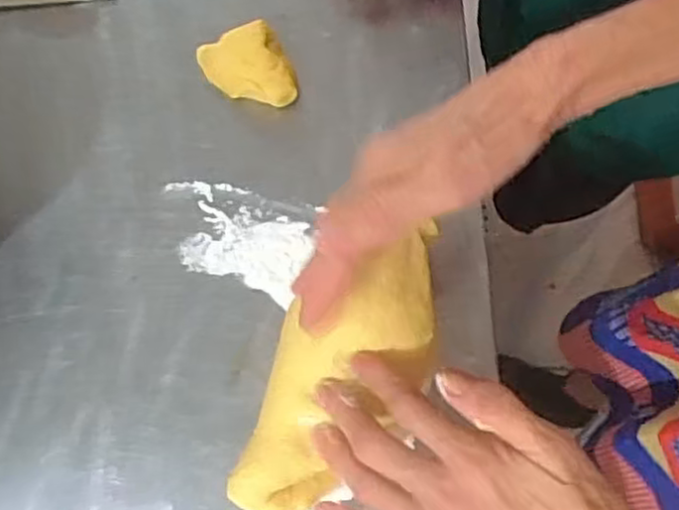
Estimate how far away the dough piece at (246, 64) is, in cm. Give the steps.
Edges: (238, 26), (281, 109)
Actual size ≈ 6.3 cm
Size in the image = √((281 − 238)² + (109 − 26)²) = 93 px
Focal length ≈ 700 px
Depth = focal length × actual size / size in the image = 700 × 6.3 / 93 = 47.4 cm
